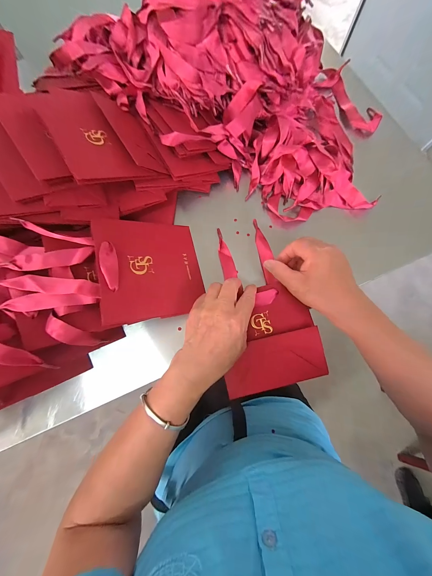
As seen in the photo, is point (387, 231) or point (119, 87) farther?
point (387, 231)

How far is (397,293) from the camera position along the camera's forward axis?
4.023ft

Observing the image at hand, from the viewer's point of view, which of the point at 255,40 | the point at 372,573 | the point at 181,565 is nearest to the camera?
the point at 372,573

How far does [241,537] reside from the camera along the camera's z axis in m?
0.18

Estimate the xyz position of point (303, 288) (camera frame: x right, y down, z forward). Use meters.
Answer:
(0.110, 0.001, 0.271)

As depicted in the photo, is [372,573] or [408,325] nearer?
[372,573]

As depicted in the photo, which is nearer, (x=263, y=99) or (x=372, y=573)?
(x=372, y=573)

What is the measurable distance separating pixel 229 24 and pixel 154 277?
14.40 inches

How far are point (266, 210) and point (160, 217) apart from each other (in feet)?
0.58

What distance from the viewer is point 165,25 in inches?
11.66

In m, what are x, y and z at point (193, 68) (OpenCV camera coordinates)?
(-0.033, -0.328, 0.322)

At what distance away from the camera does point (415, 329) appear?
120.3cm

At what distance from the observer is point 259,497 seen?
21.0 centimetres

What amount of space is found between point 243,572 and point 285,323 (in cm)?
22.9

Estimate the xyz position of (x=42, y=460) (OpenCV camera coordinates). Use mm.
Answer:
(-876, 868, 1087)

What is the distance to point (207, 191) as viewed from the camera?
364 mm

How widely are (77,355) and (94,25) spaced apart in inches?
20.47

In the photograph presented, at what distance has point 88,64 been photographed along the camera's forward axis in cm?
33.6

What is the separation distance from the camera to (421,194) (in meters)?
0.36

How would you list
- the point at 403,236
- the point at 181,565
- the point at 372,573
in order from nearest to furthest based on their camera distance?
the point at 372,573 < the point at 181,565 < the point at 403,236

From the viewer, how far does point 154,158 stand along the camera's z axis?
31.8 centimetres

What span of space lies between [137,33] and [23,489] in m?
1.74

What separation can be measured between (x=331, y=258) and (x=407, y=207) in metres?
0.27
